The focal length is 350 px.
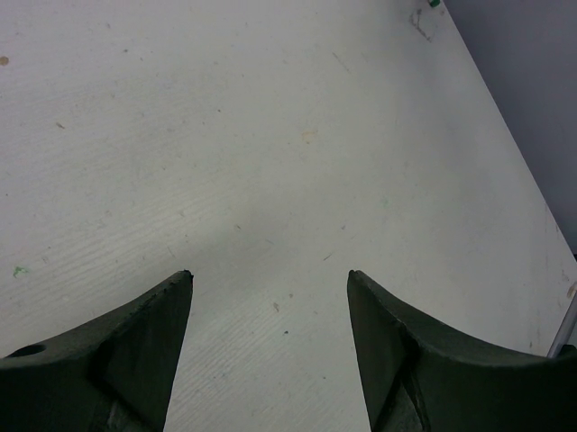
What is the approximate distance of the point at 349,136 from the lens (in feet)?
1.114

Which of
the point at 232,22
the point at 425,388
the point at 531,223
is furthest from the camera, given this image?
the point at 531,223

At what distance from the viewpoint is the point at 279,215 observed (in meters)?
0.280

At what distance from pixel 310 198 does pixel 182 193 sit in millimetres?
107

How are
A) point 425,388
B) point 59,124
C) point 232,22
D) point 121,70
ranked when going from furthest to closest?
point 232,22, point 121,70, point 59,124, point 425,388

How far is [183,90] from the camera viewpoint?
0.261m

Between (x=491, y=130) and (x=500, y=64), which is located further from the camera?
(x=500, y=64)

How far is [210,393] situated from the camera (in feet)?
0.734

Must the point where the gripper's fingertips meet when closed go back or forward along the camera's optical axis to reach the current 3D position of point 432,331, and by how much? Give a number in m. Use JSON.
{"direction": "back", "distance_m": 0.063}

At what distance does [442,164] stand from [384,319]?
1.171 ft

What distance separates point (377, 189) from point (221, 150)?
159 millimetres

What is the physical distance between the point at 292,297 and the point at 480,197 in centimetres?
30.1

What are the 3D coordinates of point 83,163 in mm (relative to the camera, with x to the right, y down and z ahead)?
(-130, -34, 215)

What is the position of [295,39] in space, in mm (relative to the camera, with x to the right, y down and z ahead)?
(1, -171, 332)

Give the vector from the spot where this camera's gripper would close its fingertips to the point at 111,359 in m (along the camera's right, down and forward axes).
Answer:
(-0.034, 0.008, -0.068)

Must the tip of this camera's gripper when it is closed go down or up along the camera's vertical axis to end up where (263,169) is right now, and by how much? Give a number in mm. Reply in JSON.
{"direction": "up", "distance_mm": 64}

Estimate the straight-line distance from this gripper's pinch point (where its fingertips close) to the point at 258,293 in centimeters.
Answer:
11.4

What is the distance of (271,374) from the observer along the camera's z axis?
24.8 cm

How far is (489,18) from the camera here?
507 millimetres

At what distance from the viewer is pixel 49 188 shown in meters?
0.203

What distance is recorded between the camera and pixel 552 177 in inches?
21.35

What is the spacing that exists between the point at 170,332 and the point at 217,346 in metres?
0.121

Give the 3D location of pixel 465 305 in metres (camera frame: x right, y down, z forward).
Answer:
(0.184, 0.093, 0.374)

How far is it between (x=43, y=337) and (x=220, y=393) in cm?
10.8

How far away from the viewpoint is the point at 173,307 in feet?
0.409

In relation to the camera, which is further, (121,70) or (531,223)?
(531,223)

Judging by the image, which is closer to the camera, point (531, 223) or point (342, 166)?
point (342, 166)
